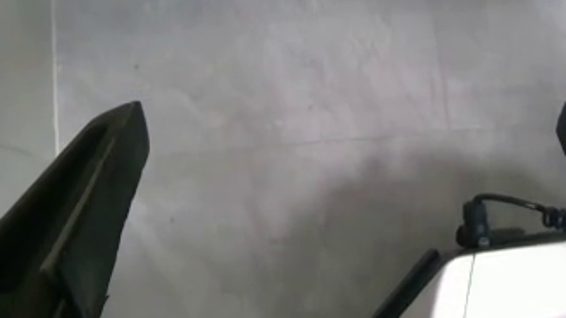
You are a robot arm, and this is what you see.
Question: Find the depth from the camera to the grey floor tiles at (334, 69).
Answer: approx. 797 mm

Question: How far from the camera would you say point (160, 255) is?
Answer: approx. 785 mm

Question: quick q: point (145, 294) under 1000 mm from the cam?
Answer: yep

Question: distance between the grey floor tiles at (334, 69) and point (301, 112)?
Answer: approx. 77 mm

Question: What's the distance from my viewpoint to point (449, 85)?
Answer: approx. 788 mm

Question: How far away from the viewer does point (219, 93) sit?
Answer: approx. 800 mm

